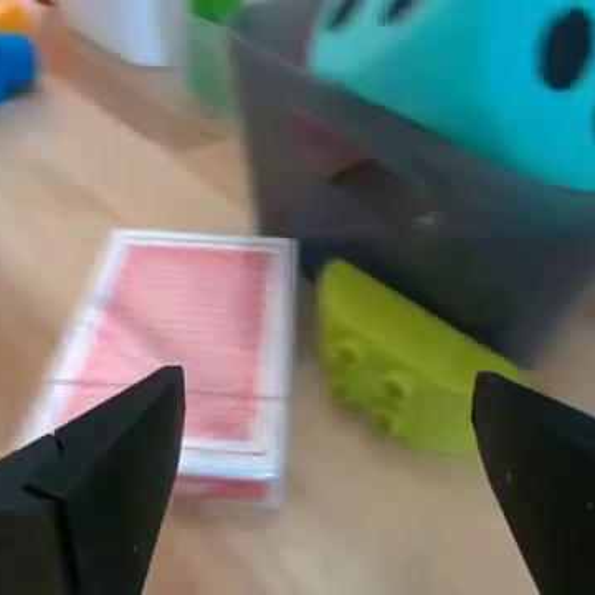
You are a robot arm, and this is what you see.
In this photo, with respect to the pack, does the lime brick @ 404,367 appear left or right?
Right
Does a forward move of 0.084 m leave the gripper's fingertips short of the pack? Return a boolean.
False
